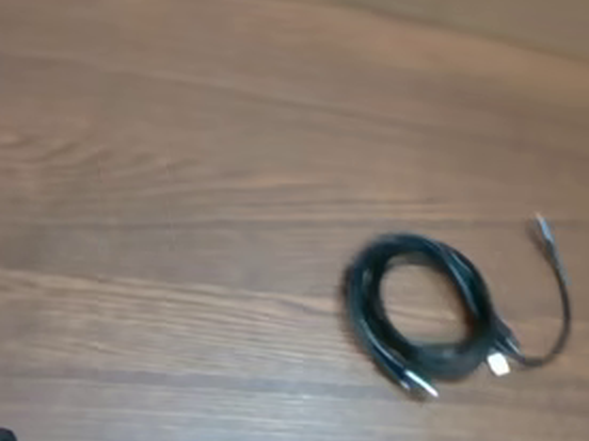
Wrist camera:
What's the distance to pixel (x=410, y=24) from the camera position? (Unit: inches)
Approx. 31.1 in.
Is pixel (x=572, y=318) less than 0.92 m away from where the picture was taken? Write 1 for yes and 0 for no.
1
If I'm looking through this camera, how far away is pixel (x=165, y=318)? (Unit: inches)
Approx. 20.7 in.
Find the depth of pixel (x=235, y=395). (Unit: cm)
Approx. 50.7 cm.
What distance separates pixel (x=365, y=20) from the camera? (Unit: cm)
Approx. 77.3 cm.
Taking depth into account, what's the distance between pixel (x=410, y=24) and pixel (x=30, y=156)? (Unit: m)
Approx. 0.439 m.
